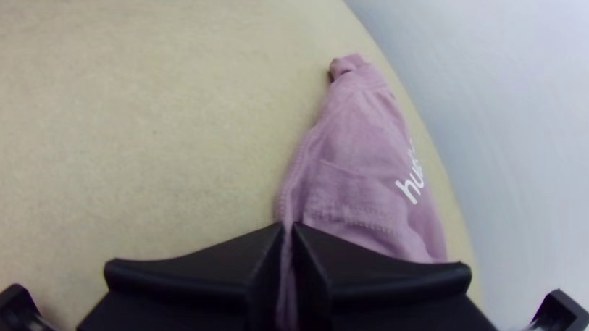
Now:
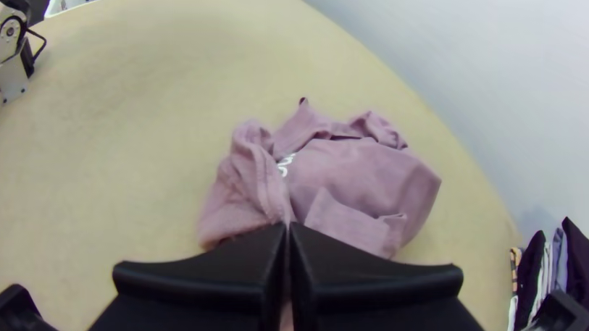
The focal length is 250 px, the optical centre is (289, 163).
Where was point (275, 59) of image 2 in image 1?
[298, 50]
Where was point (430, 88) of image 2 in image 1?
[456, 165]
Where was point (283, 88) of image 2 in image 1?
[299, 108]
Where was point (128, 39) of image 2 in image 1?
out of view
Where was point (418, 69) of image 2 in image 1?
[451, 138]
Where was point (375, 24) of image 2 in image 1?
[421, 64]
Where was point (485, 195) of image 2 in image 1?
hidden
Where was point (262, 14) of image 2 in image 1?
out of view
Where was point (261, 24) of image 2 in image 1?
out of view
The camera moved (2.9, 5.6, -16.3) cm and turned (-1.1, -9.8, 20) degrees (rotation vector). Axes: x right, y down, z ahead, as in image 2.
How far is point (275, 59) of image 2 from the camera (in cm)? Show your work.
In image 1: (298, 50)
Lens distortion: too large to triangulate
Depth by eye ≈ 36.4 cm
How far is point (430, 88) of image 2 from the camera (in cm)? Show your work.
In image 1: (456, 165)
Lens distortion: too large to triangulate
Depth by eye ≈ 50.3 cm
